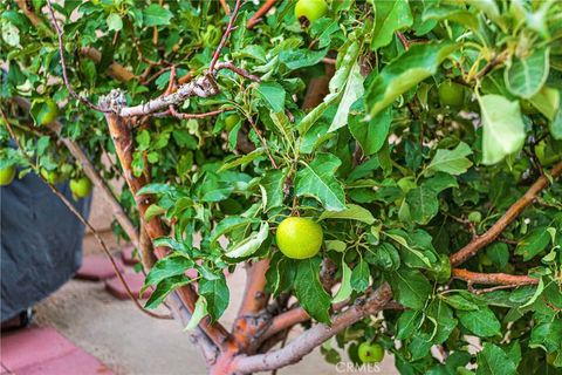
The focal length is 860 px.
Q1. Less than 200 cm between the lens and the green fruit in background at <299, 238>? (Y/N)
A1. Y

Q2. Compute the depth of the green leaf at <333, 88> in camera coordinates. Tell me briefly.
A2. The range from the camera to the green leaf at <333, 88> is 96.2 cm.

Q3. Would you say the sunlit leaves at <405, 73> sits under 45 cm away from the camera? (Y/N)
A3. N

